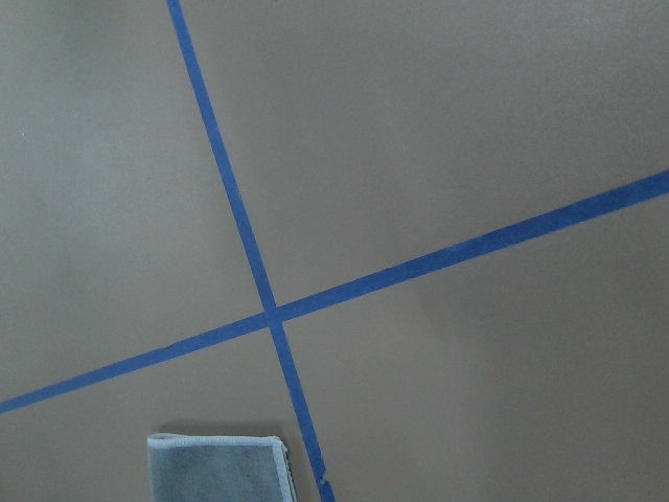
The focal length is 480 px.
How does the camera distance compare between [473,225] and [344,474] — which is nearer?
[473,225]

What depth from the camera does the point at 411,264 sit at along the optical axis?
27.2cm

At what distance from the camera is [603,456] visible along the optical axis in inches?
9.24

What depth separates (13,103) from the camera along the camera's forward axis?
419 millimetres

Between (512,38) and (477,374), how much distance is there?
0.176 metres

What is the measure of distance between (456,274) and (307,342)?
10.2 cm

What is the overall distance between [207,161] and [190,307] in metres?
0.103

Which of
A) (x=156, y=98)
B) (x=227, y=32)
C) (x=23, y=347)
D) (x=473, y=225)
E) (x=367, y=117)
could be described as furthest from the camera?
(x=23, y=347)

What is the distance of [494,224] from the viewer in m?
0.252

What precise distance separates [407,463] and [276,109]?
0.747 ft

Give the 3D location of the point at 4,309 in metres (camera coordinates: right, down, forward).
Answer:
(-0.298, 0.054, 0.434)

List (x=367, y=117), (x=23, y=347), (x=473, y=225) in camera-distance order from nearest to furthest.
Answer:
(x=473, y=225), (x=367, y=117), (x=23, y=347)

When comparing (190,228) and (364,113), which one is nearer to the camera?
(364,113)

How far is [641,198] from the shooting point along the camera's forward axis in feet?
0.735

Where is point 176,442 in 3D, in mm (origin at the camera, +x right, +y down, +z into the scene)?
(-112, 137, 342)

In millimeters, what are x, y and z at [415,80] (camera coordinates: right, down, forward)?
(45, -94, 268)

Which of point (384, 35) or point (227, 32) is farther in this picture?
point (227, 32)

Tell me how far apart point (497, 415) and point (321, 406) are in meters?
0.104

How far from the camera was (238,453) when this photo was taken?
317 mm

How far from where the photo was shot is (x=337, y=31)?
286mm

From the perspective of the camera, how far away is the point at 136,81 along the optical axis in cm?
35.6

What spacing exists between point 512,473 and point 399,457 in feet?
0.201

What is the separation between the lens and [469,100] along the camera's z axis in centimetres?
25.6
